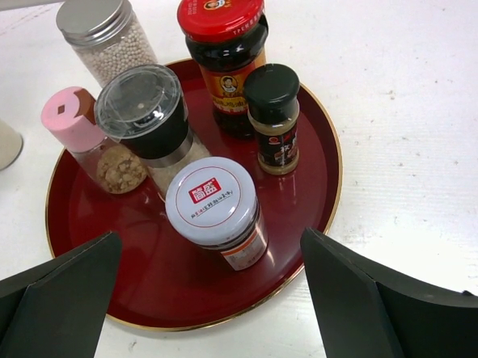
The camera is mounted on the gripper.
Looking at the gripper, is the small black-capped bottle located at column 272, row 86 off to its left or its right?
I'd say right.
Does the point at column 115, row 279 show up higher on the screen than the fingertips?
No.
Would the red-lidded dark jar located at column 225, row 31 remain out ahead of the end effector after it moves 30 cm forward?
no
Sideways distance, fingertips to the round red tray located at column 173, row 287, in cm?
From here, 4 cm to the left.
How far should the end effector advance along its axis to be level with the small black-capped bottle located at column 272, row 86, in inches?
Estimated 5 in.
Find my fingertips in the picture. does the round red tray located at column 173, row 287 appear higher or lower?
In the picture, the round red tray located at column 173, row 287 appears lower than the fingertips.
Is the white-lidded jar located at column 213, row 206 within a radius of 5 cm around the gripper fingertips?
no
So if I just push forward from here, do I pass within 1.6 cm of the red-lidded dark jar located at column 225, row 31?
no
